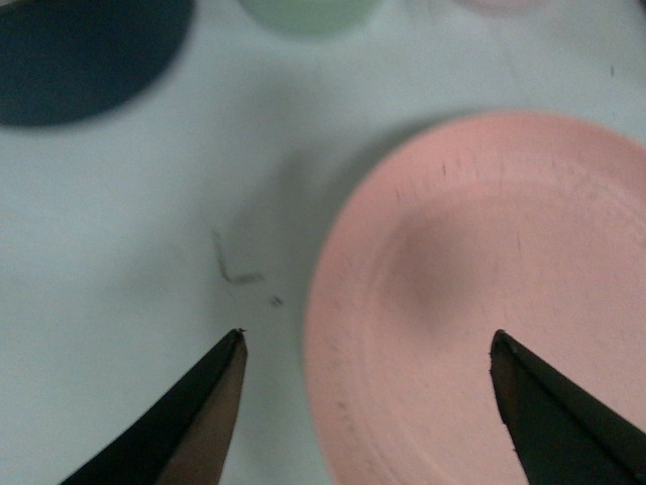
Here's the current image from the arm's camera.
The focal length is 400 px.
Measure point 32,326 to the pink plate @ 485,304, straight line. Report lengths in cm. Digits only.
24.2

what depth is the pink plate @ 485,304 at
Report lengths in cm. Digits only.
21.6

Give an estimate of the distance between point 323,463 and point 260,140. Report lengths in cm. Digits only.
18.3

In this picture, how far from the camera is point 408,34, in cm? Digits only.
27.0

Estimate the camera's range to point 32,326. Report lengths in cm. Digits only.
21.2

